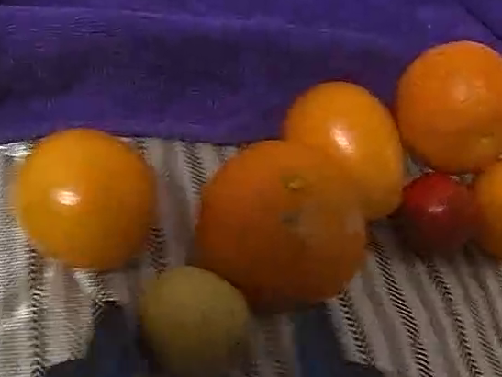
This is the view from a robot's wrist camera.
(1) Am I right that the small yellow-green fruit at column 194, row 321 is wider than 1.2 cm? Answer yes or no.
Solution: yes
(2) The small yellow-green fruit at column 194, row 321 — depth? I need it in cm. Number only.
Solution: 11.1
